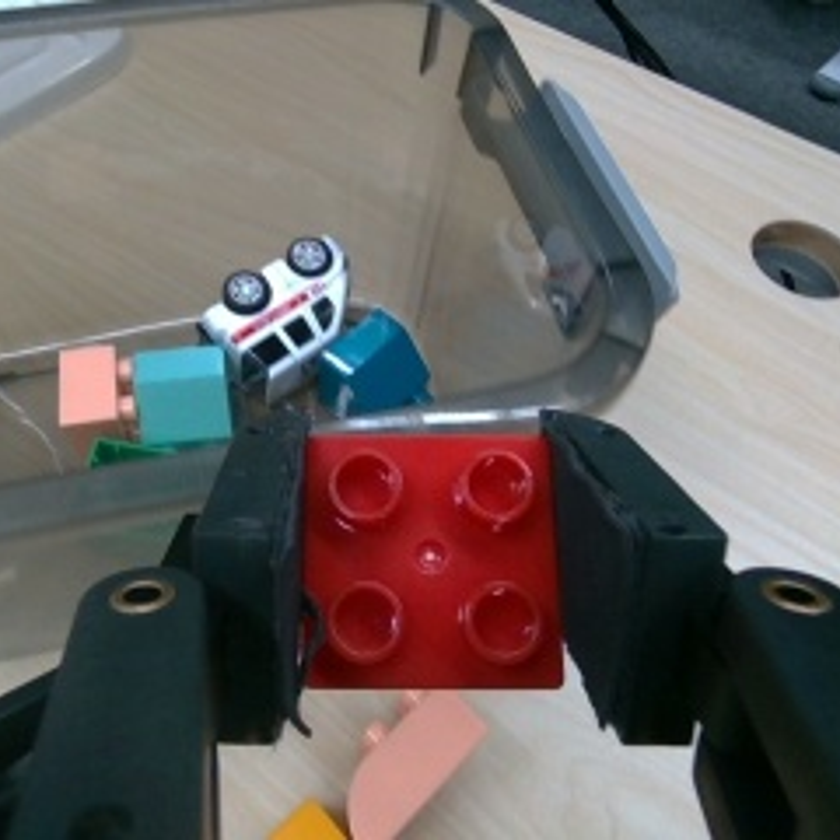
Jaw opening for the white toy car at 274,320, in cm? Roughly is fine. Leave out the unit.
4
Measure longest side of the white toy car at 274,320. Measure in cm. Roughly is fine. Leave out the unit.
6
Need the closer of the pink block at 414,754 and the white toy car at 274,320 to the camera.
pink block
